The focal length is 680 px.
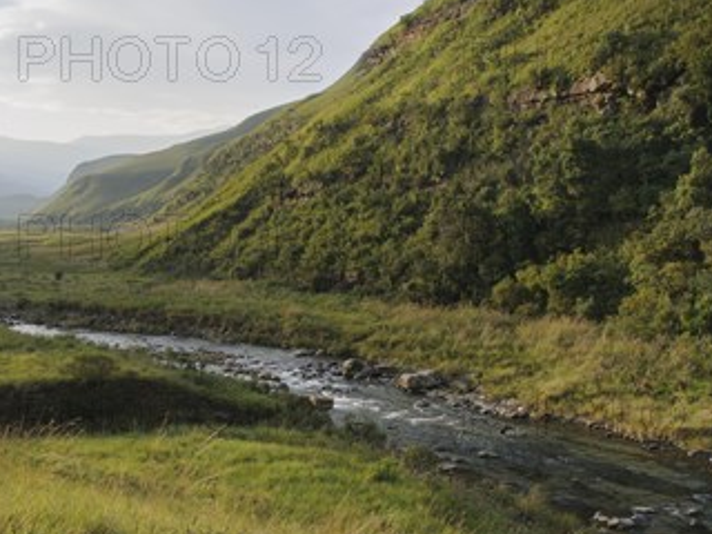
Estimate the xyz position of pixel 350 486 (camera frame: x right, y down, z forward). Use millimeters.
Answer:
(-167, 5107, 15769)

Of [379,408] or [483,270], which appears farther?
[483,270]

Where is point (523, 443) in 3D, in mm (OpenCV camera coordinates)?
(5727, 6235, 24895)

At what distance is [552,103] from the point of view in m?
55.5

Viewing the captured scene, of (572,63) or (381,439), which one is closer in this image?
(381,439)

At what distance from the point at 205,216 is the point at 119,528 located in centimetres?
7219

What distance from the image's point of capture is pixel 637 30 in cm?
5494

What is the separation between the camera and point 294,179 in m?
71.4

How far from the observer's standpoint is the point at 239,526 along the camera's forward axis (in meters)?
8.13

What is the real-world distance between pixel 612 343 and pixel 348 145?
137 feet

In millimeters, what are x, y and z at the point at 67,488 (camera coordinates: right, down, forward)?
(-4138, 3201, 9100)

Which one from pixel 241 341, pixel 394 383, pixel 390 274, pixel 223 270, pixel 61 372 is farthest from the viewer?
pixel 223 270

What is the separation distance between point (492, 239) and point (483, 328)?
9316 mm

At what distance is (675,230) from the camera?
38672 millimetres

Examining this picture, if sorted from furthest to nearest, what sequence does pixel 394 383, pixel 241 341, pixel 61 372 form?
pixel 241 341, pixel 394 383, pixel 61 372

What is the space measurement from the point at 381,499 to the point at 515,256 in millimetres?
32648

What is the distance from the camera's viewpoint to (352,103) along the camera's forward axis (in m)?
80.3

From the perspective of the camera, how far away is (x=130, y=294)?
186 ft

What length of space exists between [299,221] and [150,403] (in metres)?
43.2

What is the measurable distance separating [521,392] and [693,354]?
6.90 m

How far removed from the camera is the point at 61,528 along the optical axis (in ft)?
19.3

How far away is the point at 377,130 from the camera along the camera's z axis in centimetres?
6925

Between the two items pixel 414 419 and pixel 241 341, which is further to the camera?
pixel 241 341
